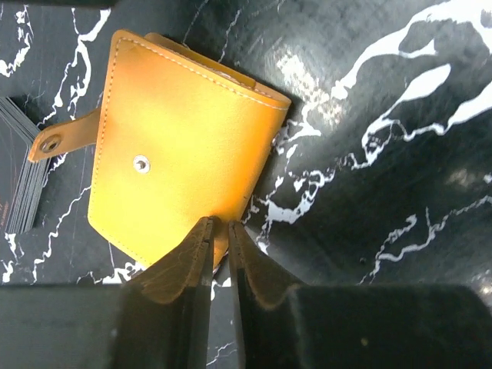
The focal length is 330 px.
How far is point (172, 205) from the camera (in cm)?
15.3
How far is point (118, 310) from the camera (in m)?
0.035
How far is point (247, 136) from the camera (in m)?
0.127
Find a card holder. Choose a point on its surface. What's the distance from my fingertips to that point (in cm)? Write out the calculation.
Where the fingertips would meet: pixel (220, 227), depth ≈ 14.9 cm
Card holder: pixel (184, 123), depth ≈ 13.4 cm
Ahead = object depth - fingertip depth = 13.4 - 14.9 = -1.5 cm
Right of the fingertips ≈ -1.4 cm
Down from the fingertips ≈ -4.4 cm
Straight-line distance = √(ahead² + right² + down²) = √((-1.5)² + (-1.4)² + (-4.4)²) = 4.9 cm
